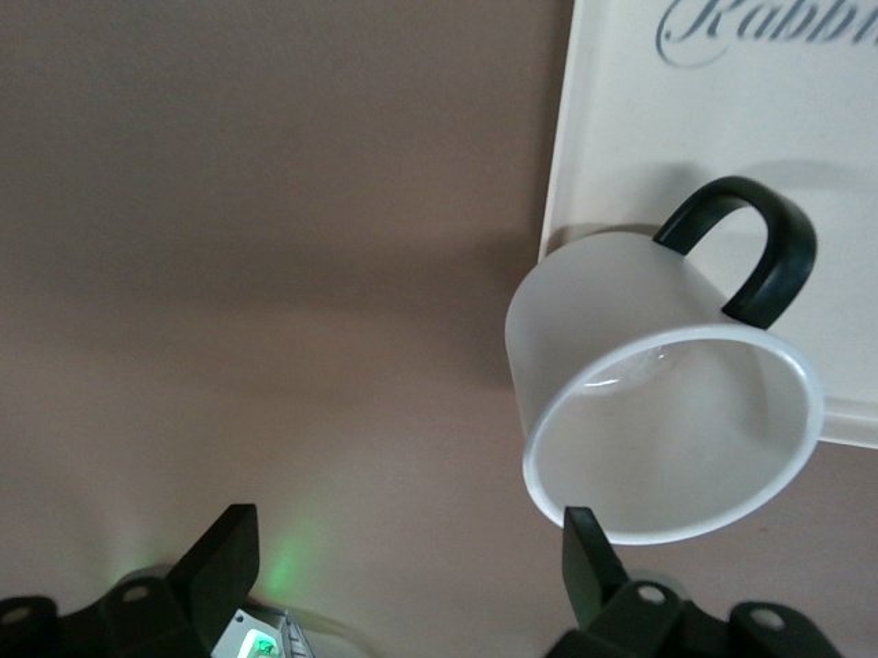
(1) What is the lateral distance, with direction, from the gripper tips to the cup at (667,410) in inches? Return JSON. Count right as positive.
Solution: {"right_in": 4}
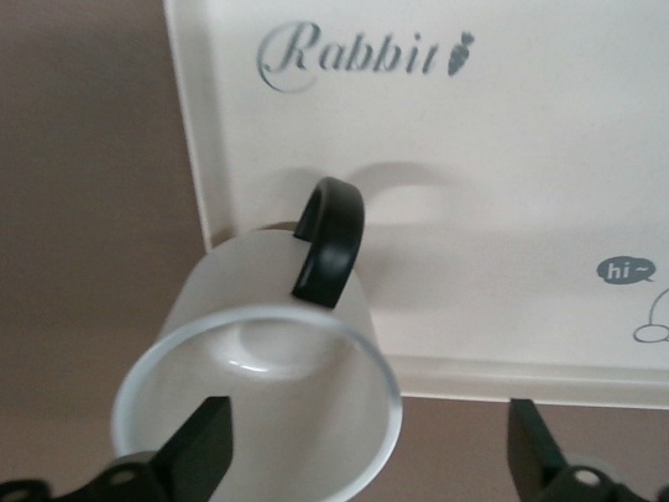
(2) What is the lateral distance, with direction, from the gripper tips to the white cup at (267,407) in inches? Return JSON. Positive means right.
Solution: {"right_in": -2}
